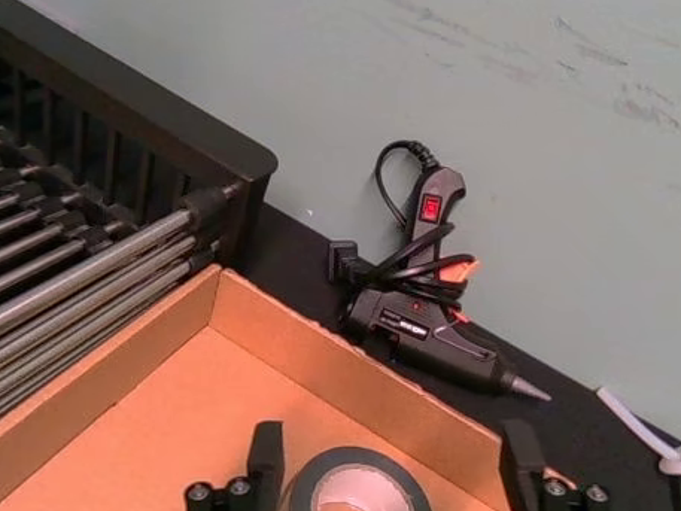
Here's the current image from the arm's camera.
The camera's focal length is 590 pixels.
1. how far apart the point at (422, 249) and the point at (680, 437)
In mm, please. Answer in JSON.
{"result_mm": 201}
2. how far away is the point at (391, 341) from the camera in this shot
In mm, please. Answer in JSON.
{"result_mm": 328}
3. Work out which of the point at (422, 249) and the point at (84, 493) is closer to the camera. Answer in JSON.
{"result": "point at (84, 493)"}
4. What's the depth to the point at (680, 437), in mm? Answer in JSON.
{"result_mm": 343}
5. Depth estimate for the point at (409, 346), please. In mm, please. Answer in JSON.
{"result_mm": 320}
6. i need the depth for the point at (447, 204)
In mm, please. Answer in JSON.
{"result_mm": 320}
7. the depth at the point at (435, 291), in mm? Answer in JSON.
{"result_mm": 316}
